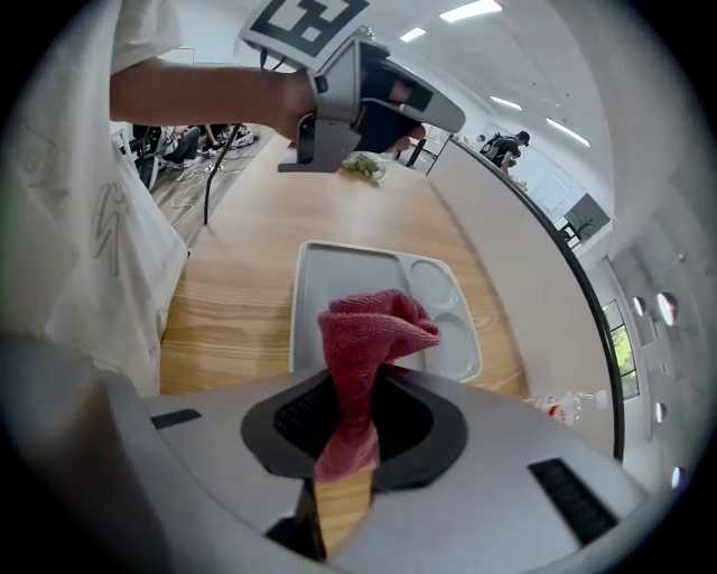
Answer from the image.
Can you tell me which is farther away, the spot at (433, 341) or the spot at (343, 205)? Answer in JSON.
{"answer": "spot at (343, 205)"}

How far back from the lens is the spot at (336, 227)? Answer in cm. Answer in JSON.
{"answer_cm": 37.7}

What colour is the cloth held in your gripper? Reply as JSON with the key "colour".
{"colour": "dark pink"}

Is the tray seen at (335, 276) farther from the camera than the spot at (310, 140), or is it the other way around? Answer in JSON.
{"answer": "tray seen at (335, 276)"}

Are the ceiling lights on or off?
On

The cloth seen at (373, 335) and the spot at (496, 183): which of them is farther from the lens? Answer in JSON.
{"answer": "spot at (496, 183)"}

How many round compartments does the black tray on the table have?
Two, but the tray is light grey.

